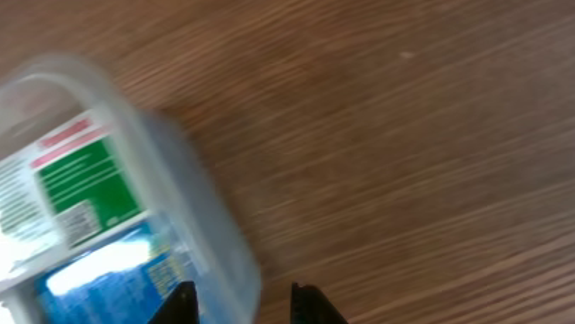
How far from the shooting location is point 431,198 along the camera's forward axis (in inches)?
8.96

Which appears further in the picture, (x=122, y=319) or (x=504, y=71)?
(x=504, y=71)

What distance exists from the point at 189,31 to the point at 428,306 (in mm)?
182

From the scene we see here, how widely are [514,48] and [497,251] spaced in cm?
9.6

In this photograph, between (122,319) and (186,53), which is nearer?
(122,319)

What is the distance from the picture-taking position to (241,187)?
0.773 ft

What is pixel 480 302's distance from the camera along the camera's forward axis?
0.749 feet

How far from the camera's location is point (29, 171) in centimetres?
17.2

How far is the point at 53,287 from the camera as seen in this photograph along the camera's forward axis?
7.98 inches

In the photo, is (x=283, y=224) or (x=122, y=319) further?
(x=283, y=224)

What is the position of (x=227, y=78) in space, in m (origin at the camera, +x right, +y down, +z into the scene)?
(-0.031, -0.043, 0.233)

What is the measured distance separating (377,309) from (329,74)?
0.118m

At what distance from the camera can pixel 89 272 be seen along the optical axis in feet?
0.651

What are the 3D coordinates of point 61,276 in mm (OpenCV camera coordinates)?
(-101, 51, 201)

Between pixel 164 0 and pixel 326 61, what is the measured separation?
3.59 inches

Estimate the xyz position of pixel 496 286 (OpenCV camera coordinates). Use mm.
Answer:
(98, 59, 227)

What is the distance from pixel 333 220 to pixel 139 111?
0.378 feet

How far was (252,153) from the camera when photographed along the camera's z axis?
0.234 meters

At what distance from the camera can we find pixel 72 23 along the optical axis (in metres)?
0.239

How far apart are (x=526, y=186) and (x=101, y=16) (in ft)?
0.757

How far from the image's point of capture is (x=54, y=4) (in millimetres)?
240
